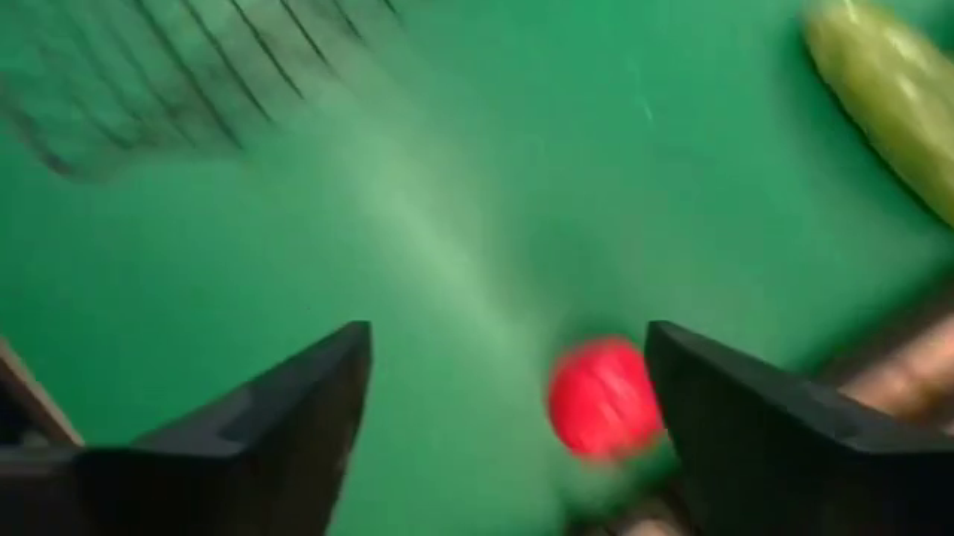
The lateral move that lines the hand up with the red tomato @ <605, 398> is 6 cm to the right.
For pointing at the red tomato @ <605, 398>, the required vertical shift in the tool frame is down.
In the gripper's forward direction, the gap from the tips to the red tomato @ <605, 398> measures 14 cm.
